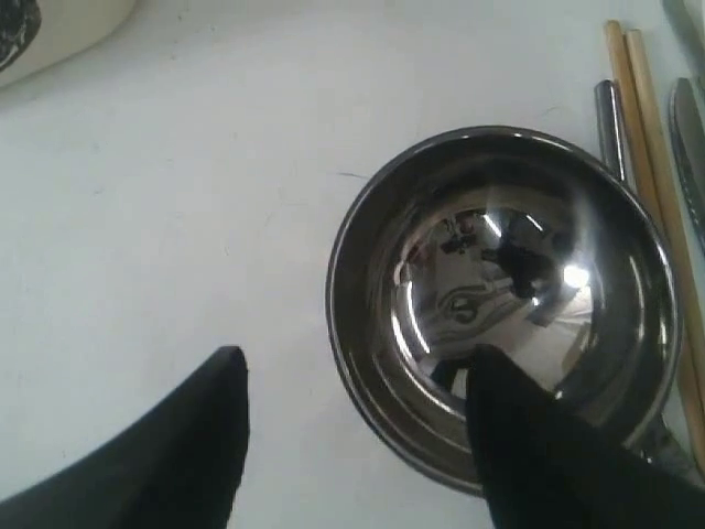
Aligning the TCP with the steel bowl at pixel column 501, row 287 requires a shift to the right.
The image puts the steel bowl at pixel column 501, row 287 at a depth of 0.195 meters.
